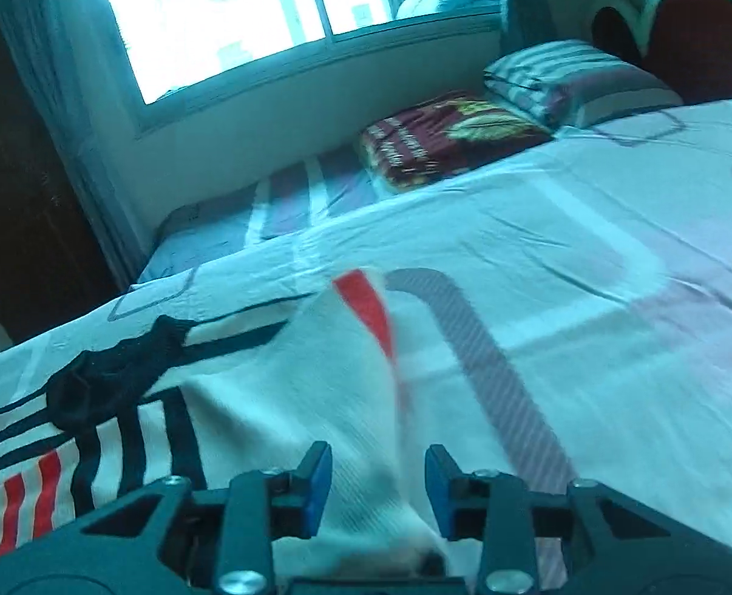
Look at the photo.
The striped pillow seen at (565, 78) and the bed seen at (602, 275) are 1.180 m apart.
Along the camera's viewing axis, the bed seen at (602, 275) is 0.271 m out.
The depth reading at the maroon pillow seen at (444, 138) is 1.189 m.
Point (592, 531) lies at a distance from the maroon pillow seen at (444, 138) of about 1.237 m.
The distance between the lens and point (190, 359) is 0.315 m.
